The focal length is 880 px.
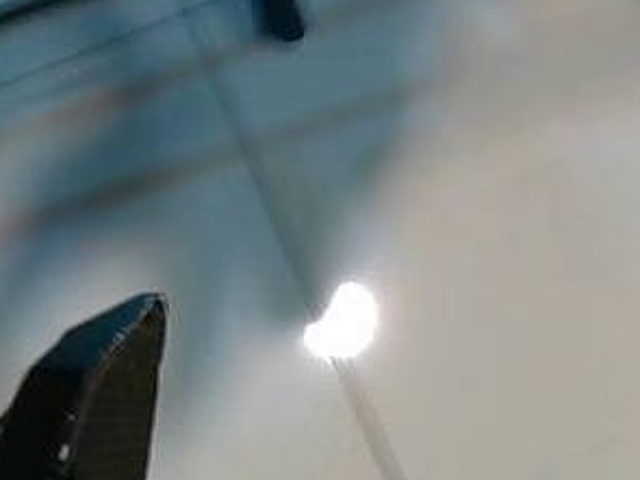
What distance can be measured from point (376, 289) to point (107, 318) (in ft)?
2.243

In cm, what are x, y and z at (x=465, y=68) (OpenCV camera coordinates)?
(14.7, -17.2, 86.3)

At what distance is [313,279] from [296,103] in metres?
0.187

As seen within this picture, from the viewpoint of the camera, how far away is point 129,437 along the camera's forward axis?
0.317ft

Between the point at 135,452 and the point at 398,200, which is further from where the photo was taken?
the point at 398,200

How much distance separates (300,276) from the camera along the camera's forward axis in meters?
0.793

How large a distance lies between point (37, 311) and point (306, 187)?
0.892 feet

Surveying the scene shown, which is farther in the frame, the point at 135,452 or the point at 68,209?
the point at 68,209

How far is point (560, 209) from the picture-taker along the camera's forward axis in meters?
0.800

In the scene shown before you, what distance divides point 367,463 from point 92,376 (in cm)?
66.0

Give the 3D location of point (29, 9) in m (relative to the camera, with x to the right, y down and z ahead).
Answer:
(-0.302, -0.240, 0.910)

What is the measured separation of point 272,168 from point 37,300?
0.248 m

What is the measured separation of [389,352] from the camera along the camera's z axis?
0.757m

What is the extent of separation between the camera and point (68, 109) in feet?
2.886

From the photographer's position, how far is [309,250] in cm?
80.3

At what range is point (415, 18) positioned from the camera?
2.919 ft

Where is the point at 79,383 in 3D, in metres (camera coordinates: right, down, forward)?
(-0.024, 0.014, 0.087)

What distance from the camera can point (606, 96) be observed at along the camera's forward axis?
0.839m

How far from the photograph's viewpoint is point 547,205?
0.802 meters

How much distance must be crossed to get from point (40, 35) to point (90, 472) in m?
0.904
